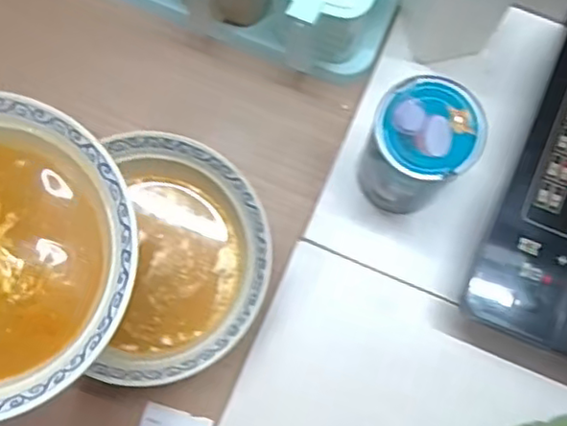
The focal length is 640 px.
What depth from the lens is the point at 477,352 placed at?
1.666 ft

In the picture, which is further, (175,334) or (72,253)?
(175,334)

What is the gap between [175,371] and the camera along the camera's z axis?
0.449 meters

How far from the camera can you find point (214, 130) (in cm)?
59.6

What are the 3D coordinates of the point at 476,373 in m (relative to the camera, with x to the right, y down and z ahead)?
(0.152, 0.128, 0.504)

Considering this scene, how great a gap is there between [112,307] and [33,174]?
0.107m

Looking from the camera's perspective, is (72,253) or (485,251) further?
(485,251)

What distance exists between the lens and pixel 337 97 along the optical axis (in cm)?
56.6

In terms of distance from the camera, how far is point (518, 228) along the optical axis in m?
0.475

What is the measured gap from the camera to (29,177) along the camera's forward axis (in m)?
0.390

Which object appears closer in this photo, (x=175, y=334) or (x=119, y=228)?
(x=119, y=228)

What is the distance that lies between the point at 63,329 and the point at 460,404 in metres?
0.311

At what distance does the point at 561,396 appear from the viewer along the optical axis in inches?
19.51

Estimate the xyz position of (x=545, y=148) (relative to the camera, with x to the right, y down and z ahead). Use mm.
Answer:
(197, -48, 488)

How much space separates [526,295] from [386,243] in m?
0.119

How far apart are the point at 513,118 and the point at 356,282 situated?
193mm

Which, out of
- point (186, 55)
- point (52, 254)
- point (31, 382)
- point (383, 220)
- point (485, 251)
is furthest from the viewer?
point (186, 55)

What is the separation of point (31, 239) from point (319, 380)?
0.256 metres

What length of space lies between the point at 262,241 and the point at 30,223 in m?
0.164

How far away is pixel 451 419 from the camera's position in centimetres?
50.0

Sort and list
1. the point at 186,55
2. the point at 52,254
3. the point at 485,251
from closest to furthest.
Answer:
the point at 52,254
the point at 485,251
the point at 186,55

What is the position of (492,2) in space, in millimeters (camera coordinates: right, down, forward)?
(158, -159, 494)

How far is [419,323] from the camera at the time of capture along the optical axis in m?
0.519
